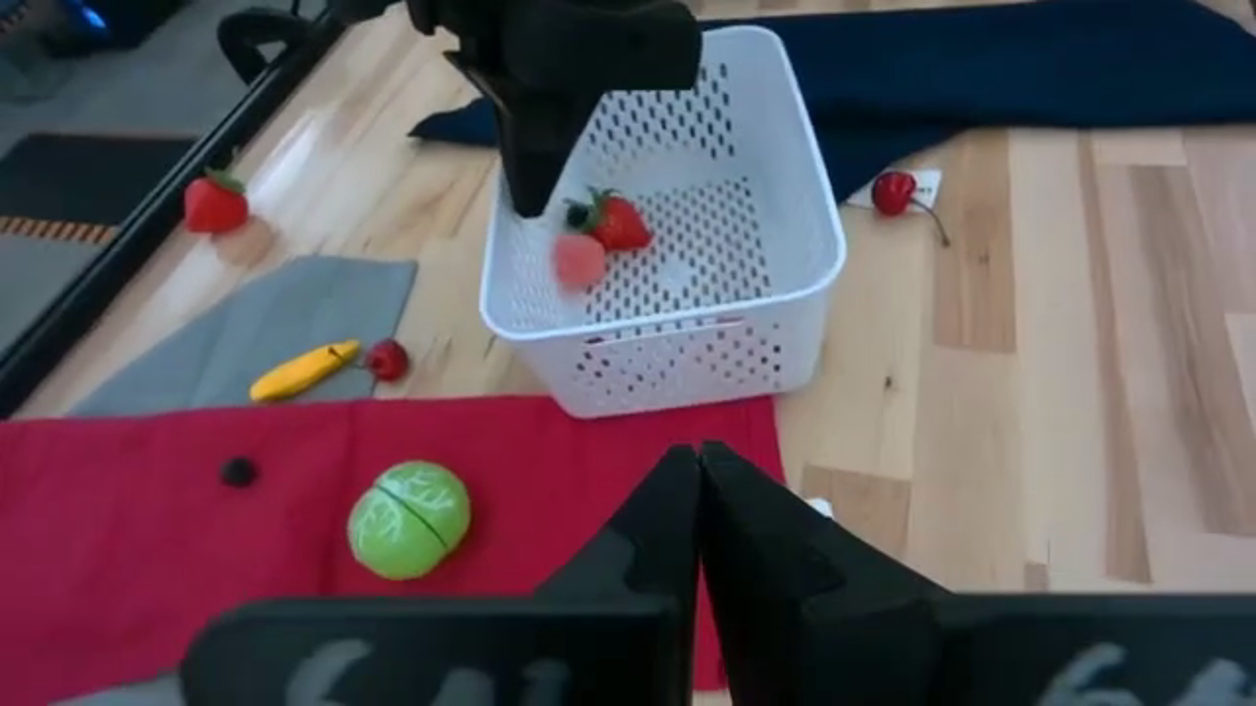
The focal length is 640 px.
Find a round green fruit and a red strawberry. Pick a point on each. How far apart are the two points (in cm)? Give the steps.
Round green fruit: pixel (413, 512), depth ≈ 26.9 cm
Red strawberry: pixel (216, 204), depth ≈ 45.4 cm
Offset in the image plane ≈ 27.2 cm
Depth offset = 45.4 − 26.9 = 18.5 cm
Distance = √(offset in the image plane² + depth offset²) = √(27.2² + 18.5²) = 32.9 cm
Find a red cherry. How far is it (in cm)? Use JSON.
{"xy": [385, 355], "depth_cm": 35.7}
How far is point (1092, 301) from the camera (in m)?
0.31
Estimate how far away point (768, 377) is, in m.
0.29
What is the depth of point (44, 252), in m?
2.02
